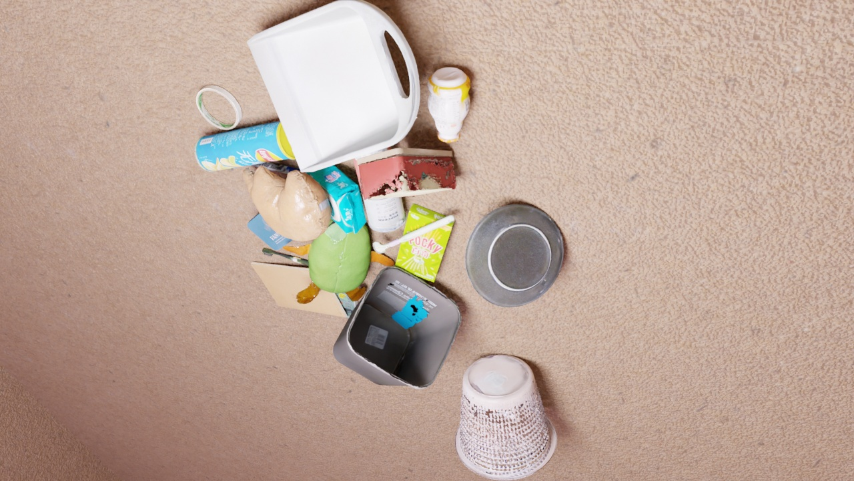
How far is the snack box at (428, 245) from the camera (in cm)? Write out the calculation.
Endpoints: (434, 210), (412, 274)
True size ≈ 12.7 cm
Size in the image = √((434 − 412)² + (274 − 210)²) = 68 px
Focal length ≈ 610 px
Distance from the camera = focal length × true size ÷ size in the image = 610 × 12.7 ÷ 68 = 113.9 cm
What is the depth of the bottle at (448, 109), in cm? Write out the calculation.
Endpoints: (448, 66), (448, 143)
True size ≈ 11.5 cm
Size in the image = 143 − 66 = 77 px
Distance from the camera = focal length × true size ÷ size in the image = 610 × 11.5 ÷ 77 = 91.1 cm
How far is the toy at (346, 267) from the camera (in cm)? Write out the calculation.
Endpoints: (285, 248), (393, 265)
True size ≈ 22.2 cm
Size in the image = √((393 − 285)² + (265 − 248)²) = 109 px
Distance from the camera = focal length × true size ÷ size in the image = 610 × 22.2 ÷ 109 = 124.2 cm
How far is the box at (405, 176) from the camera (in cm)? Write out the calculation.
Endpoints: (357, 177), (455, 168)
True size ≈ 15.5 cm
Size in the image = √((455 − 357)² + (177 − 168)²) = 98 px
Distance from the camera = focal length × true size ÷ size in the image = 610 × 15.5 ÷ 98 = 96.5 cm
